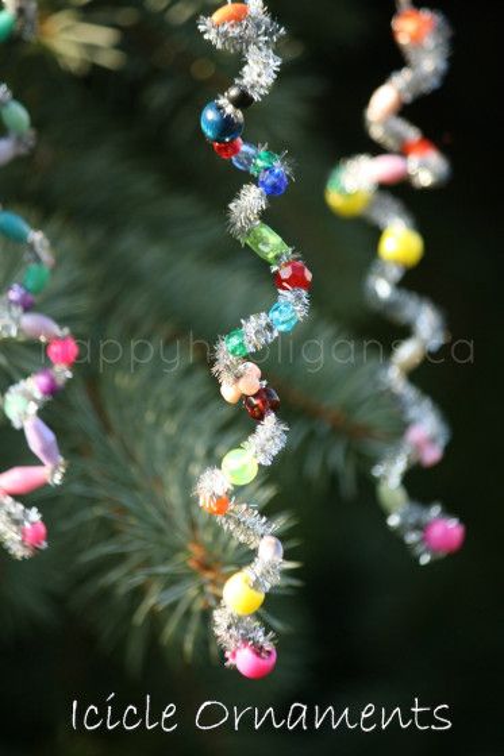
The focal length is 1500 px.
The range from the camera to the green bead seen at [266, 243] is 12.1 inches.
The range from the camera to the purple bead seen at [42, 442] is 12.3 inches.
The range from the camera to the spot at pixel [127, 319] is 14.5 inches.
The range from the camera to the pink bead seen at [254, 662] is 12.3 inches.
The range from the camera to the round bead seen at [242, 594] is 12.0 inches.
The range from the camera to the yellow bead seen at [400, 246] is 14.6 inches.
